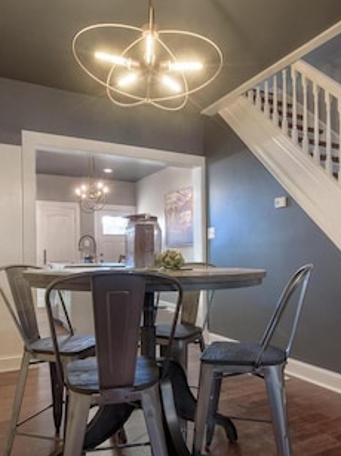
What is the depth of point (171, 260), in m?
1.846
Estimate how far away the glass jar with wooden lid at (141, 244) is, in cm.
193.6
